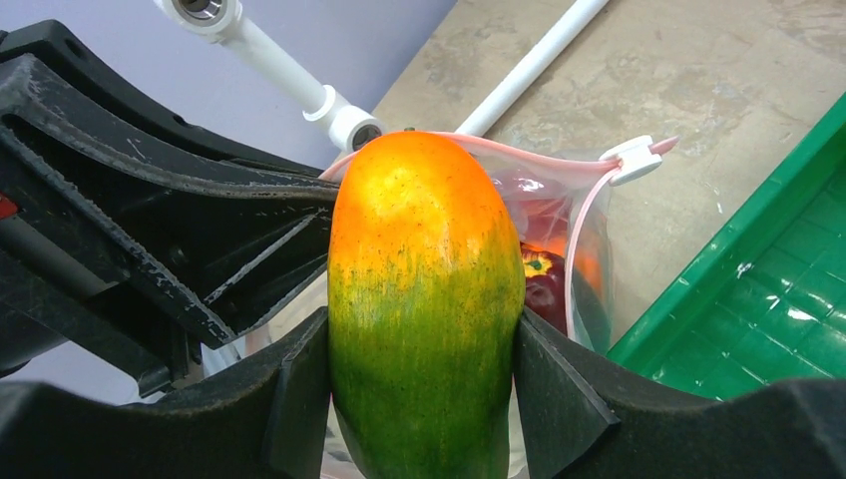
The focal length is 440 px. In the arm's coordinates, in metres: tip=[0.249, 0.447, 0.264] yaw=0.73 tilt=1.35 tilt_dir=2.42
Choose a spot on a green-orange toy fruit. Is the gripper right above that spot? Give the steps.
Green-orange toy fruit: at (424, 289)
Spot straight below the gripper: (425, 322)
Error right in the picture ~ 0.022 m
Error up in the picture ~ -0.007 m (measured in the arm's xy plane; from this camera angle, the point appears above the landing spot)
Picture right, in the arm's axes = (cos(yaw), sin(yaw)) = (cos(0.73), sin(0.73)) = (0.745, 0.667)
Picture up, in the arm's axes = (-sin(yaw), cos(yaw)) = (-0.667, 0.745)
Move = error right * picture right + error up * picture up = 0.022 * (0.745, 0.667) + (-0.007) * (-0.667, 0.745) = (0.021, 0.009) m
New position = tip + move = (0.249, 0.447) + (0.021, 0.009) = (0.270, 0.456) m
Length of the move = sqrt(0.021**2 + 0.009**2) = 0.023 m
Lined up (within 0.02 m)? 0.023 >= 0.02, so no
